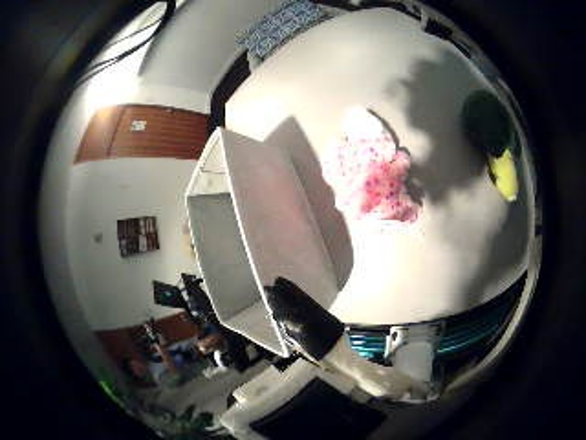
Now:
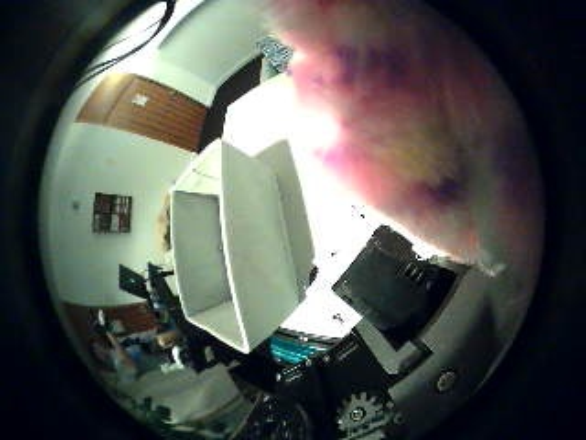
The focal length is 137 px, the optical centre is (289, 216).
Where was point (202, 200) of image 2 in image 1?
[217, 199]
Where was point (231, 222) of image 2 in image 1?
[245, 210]
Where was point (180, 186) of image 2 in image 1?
[192, 189]
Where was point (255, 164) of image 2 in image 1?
[264, 148]
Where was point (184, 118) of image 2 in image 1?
[186, 131]
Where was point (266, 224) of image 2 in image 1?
[288, 209]
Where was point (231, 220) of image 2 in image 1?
[245, 208]
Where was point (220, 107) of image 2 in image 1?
[218, 109]
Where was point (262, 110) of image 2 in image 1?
[260, 96]
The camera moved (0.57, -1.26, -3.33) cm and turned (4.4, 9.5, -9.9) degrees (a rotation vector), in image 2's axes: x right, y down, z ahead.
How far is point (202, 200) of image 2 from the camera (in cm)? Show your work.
Match in image 1: (217, 199)
Lens distortion: too large to triangulate
Depth ≈ 36.5 cm
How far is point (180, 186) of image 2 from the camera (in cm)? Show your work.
Match in image 1: (192, 189)
Lens distortion: too large to triangulate
Depth ≈ 28.1 cm
